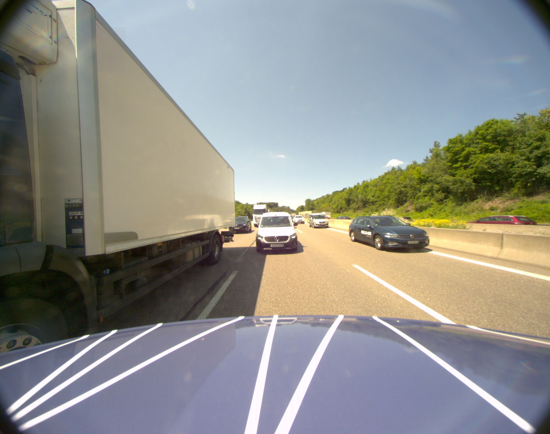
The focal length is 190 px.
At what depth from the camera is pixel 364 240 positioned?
943cm

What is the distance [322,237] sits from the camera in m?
14.4

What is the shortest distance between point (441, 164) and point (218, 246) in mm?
53150

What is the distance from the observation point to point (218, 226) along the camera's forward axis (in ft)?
22.2

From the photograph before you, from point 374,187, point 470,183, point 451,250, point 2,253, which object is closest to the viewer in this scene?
point 2,253

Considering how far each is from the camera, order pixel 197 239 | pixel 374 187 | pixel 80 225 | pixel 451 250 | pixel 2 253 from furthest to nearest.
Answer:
pixel 374 187
pixel 451 250
pixel 197 239
pixel 80 225
pixel 2 253

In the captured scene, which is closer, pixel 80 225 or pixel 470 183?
pixel 80 225

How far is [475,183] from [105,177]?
54351 millimetres

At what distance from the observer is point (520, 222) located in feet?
47.5

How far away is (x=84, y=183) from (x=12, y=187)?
49cm

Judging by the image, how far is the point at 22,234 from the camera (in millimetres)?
1660

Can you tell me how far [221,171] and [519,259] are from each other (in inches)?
376

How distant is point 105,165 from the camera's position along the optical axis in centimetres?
230

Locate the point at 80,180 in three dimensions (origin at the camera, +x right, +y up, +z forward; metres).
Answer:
(-2.08, 0.41, 2.05)

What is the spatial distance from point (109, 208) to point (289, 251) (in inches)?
297

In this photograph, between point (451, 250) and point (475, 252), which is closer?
point (475, 252)

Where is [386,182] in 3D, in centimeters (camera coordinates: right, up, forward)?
(3950, 1303, 6903)

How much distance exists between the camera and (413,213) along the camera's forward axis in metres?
47.7

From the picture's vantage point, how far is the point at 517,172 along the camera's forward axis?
2788 cm

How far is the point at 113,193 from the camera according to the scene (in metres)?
2.41

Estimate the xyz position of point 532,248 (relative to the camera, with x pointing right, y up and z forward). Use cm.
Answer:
(686, -78, 517)

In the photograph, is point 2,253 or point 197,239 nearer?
point 2,253

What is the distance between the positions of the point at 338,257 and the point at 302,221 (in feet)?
98.3
